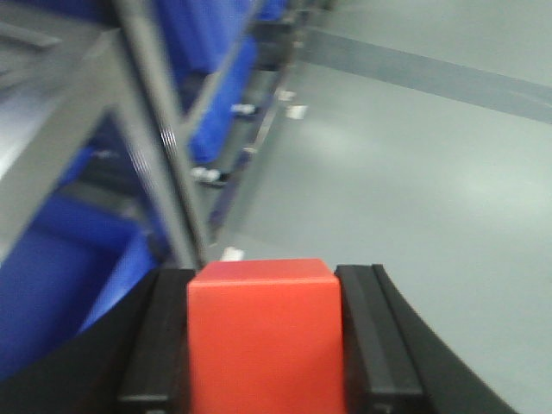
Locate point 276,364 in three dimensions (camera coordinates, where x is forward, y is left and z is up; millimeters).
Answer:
(98, -2, -40)

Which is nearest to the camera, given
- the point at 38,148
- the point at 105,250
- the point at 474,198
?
the point at 38,148

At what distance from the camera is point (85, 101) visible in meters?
0.36

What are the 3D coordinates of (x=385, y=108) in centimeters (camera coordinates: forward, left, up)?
(155.6, -43.8, 29.6)

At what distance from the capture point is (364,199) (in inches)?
52.21

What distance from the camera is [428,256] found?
122.7 cm

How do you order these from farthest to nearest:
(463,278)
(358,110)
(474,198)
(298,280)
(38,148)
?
(358,110)
(474,198)
(463,278)
(38,148)
(298,280)

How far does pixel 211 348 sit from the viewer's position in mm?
97

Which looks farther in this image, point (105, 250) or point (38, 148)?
point (105, 250)

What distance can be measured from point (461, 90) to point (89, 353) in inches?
69.31

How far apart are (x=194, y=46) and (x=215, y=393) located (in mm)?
597

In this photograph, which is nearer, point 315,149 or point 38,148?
point 38,148

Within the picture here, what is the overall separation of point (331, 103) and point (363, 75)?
0.657ft

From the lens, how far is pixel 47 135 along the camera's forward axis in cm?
33.2

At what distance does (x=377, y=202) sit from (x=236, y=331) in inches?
50.33

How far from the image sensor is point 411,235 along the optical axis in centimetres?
126.4

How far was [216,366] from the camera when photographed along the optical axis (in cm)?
9.8

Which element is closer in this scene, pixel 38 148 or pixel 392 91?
pixel 38 148

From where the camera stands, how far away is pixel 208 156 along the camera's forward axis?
3.305ft

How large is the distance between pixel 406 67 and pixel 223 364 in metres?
1.75

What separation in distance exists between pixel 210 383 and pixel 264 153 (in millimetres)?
1339

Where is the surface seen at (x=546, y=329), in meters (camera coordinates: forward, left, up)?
(1.112, -0.728, -0.362)

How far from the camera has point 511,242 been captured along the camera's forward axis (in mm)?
1253
